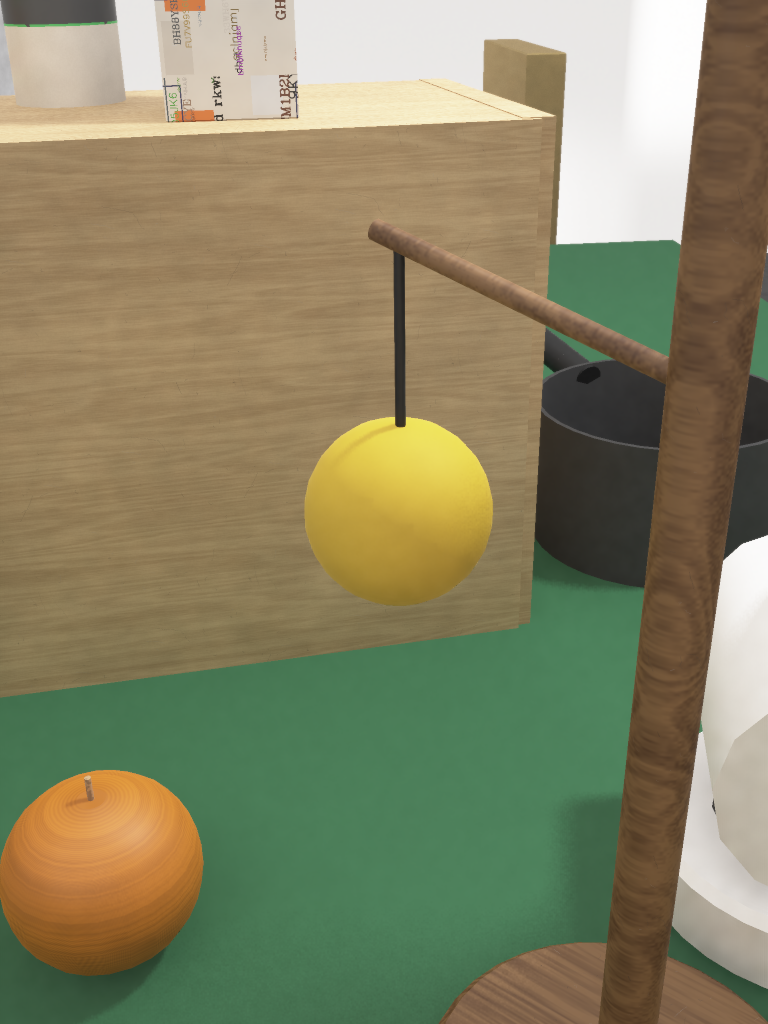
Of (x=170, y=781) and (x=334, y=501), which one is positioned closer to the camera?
(x=334, y=501)

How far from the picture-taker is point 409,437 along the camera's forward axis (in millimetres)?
311

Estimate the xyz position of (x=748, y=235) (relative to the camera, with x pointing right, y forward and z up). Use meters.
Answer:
(0.076, 0.230, 0.058)

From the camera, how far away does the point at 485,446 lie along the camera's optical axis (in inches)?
23.23

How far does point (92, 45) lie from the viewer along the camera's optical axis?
1.920ft

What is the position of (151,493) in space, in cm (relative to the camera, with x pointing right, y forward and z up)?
(-11.9, 56.1, 0.9)

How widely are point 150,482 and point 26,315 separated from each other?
0.335 ft

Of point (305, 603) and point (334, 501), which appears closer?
point (334, 501)

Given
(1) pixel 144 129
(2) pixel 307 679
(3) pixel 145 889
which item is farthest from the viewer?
(2) pixel 307 679

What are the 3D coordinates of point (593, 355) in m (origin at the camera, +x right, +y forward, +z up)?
(0.208, 1.091, 0.156)

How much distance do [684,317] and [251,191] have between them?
1.020ft

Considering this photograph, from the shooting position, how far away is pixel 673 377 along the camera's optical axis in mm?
250

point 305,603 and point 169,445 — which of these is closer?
point 169,445

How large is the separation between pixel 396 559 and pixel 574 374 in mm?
501

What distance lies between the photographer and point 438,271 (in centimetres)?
28.6

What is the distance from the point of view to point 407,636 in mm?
633

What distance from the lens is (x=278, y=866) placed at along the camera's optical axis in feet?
1.572

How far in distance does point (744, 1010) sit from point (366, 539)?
9.26 inches

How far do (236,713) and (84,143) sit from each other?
0.950 feet

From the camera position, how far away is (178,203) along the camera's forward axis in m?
0.501

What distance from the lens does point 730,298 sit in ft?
0.773

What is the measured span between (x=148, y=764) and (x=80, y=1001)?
138 millimetres

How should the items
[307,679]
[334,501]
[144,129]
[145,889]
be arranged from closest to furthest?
[334,501] < [145,889] < [144,129] < [307,679]
